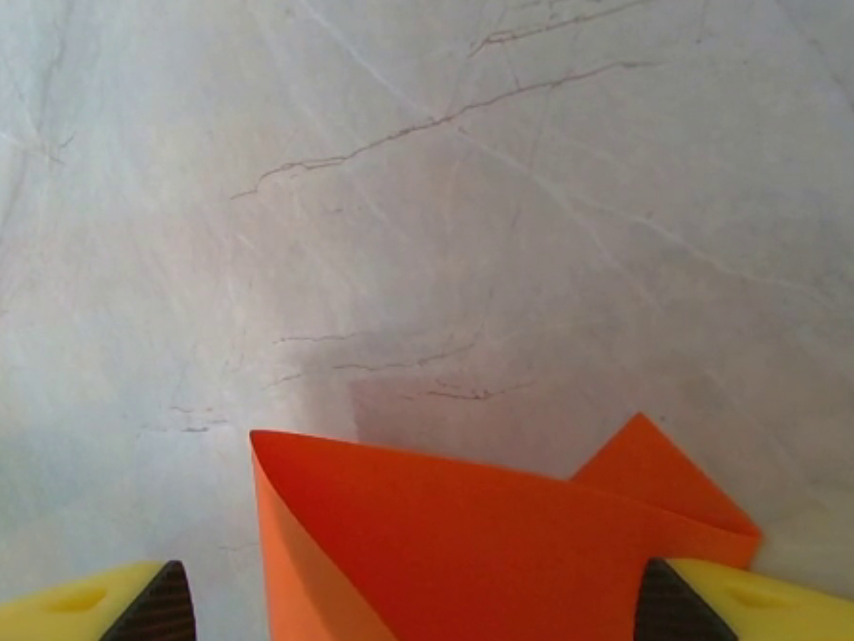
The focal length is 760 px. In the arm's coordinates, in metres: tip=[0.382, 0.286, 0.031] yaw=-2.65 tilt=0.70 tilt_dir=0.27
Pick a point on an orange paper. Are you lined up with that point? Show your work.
Orange paper: at (453, 597)
Where the gripper would land if it went straight down: (458, 562)
Offset right in the picture ≈ 0.000 m
Offset up in the picture ≈ -0.007 m
Picture right, in the arm's axes = (cos(yaw), sin(yaw)) = (cos(-2.65), sin(-2.65)) = (-0.882, -0.472)
Picture up, in the arm's axes = (-sin(yaw), cos(yaw)) = (0.472, -0.882)
Move = offset right × picture right + offset up × picture up = 0.000 × (-0.882, -0.472) + (-0.007) × (0.472, -0.882) = (-0.003, 0.006) m
Target = tip + move = (0.382, 0.286) + (-0.003, 0.006) = (0.379, 0.292) m
Length of the move = √((-0.003)² + 0.006²) = 0.007 m
Lined up (within 0.02 m)? 0.007 < 0.02, so yes
